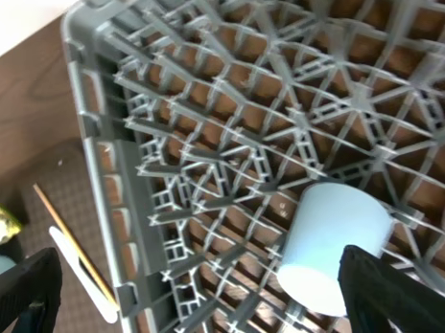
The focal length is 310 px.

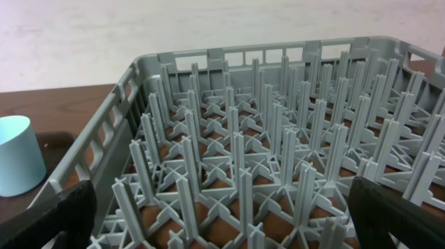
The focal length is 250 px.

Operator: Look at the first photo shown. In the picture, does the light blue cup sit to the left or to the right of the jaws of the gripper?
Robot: right
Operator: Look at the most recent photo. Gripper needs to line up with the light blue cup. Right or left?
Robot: left
